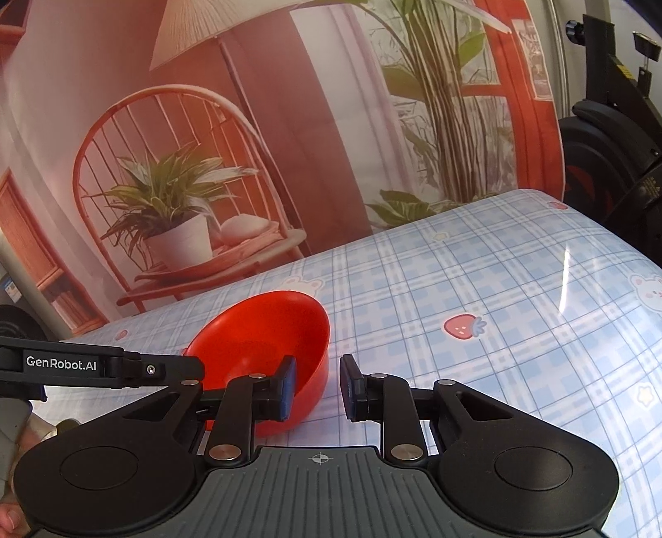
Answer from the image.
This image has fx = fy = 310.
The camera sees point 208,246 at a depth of 53.6 centimeters.
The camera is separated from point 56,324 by 66.5 centimeters.
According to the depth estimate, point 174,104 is 38.1 centimeters from the camera.
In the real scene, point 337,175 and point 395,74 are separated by 19.3 centimeters, point to point.
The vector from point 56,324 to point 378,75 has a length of 101.4 centimeters.
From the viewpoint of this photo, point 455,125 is 40.9 centimeters away.
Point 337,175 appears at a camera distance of 47.6 centimeters.
